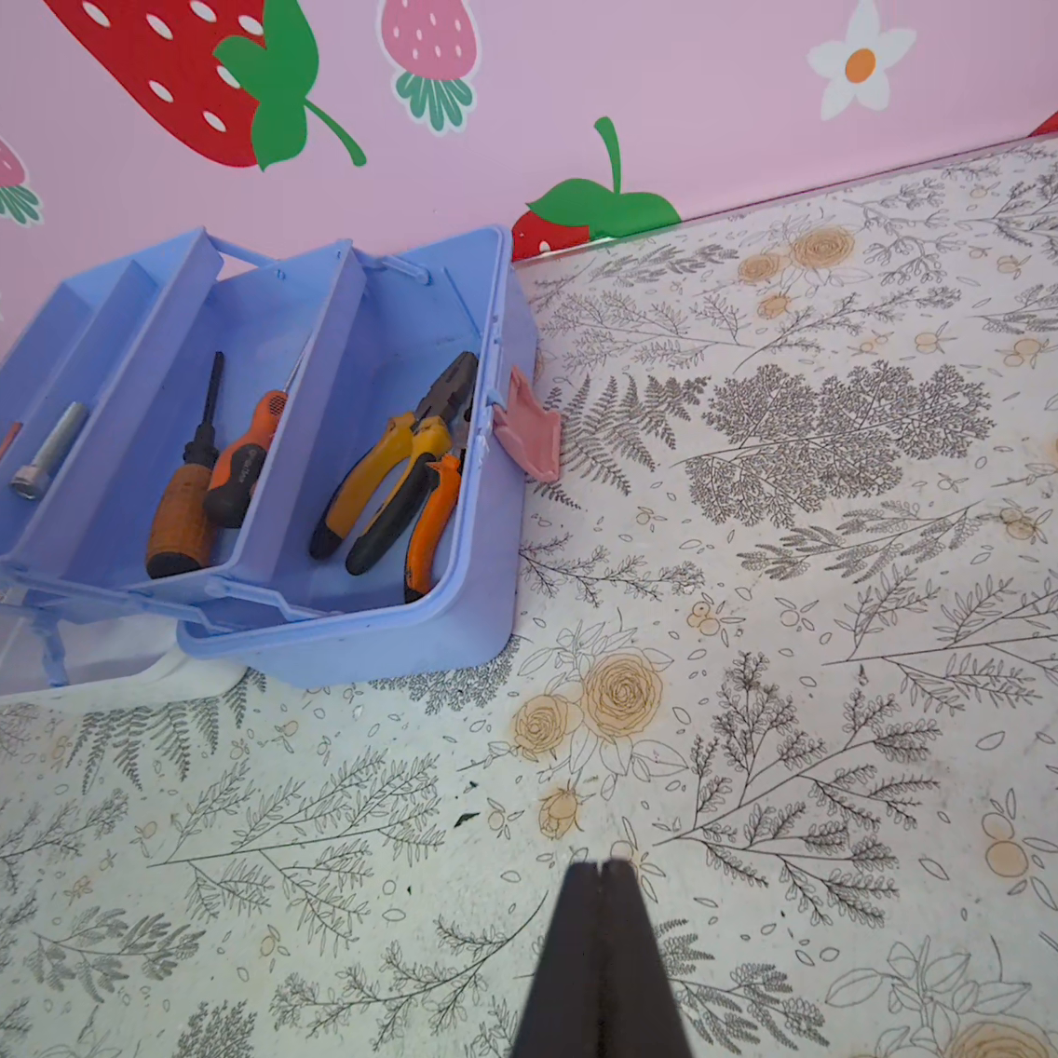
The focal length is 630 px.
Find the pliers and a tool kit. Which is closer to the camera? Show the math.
Pliers: pixel (416, 440), depth ≈ 39.8 cm
Tool kit: pixel (223, 482), depth ≈ 30.1 cm
Depths: 30.1 < 39.8
Closer: tool kit
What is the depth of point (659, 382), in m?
0.392
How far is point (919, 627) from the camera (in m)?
0.270
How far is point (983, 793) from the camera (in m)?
0.233
